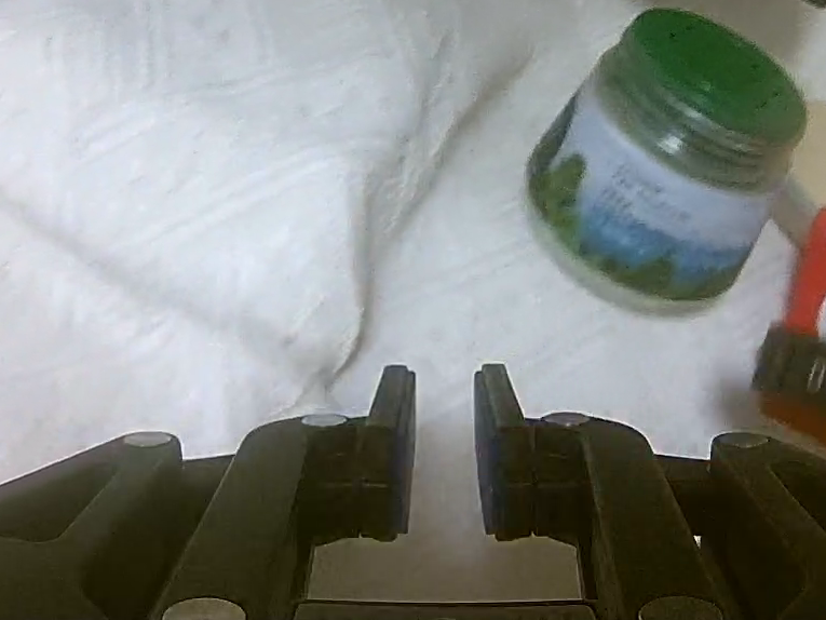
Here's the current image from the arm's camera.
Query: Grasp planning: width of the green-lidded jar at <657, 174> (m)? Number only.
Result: 0.072
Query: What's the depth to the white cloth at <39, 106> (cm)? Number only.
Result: 21.1
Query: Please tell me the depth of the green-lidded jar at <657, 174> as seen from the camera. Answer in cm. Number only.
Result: 22.8
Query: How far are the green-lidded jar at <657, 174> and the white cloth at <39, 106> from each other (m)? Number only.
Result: 0.180
